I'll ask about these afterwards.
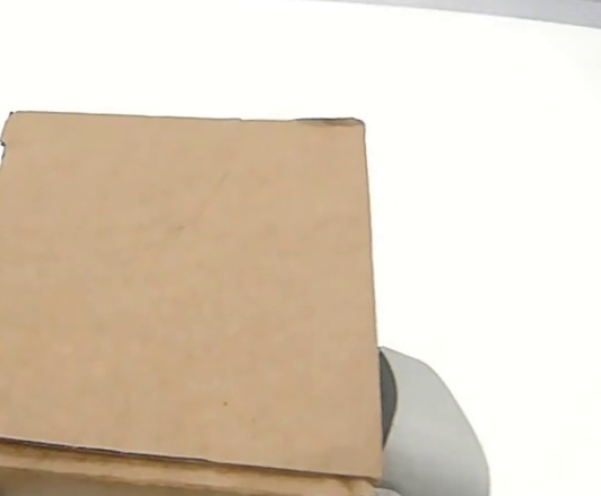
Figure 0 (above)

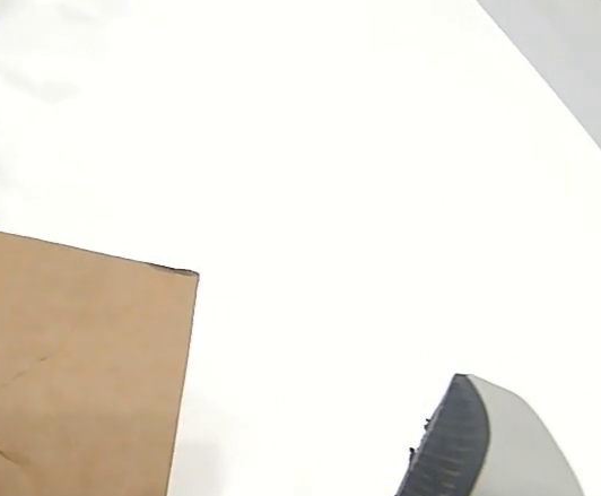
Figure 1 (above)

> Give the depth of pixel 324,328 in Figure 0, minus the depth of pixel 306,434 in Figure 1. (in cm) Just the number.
-13.2
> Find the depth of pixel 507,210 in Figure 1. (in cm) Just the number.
32.0
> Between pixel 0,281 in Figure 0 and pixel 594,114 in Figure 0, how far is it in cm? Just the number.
32.2
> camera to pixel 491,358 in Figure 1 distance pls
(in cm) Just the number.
27.6
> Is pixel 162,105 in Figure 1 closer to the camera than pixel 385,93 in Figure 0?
Yes.
